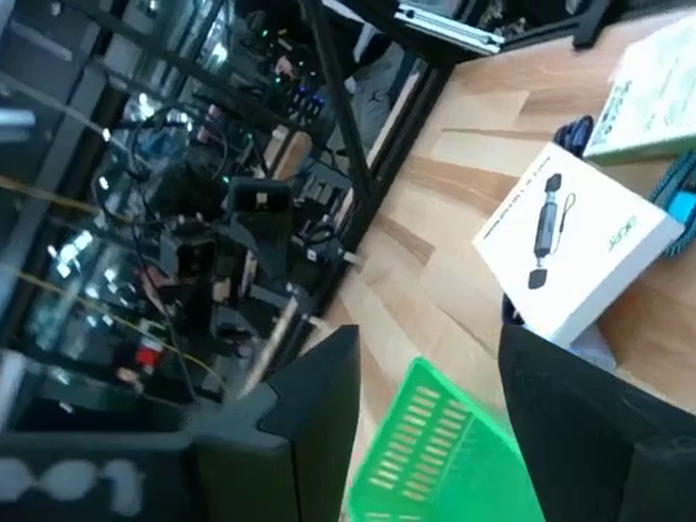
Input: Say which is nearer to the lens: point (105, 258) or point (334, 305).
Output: point (334, 305)
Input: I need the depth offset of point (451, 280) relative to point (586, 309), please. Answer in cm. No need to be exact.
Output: 21 cm
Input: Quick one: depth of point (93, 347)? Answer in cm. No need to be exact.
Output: 440 cm
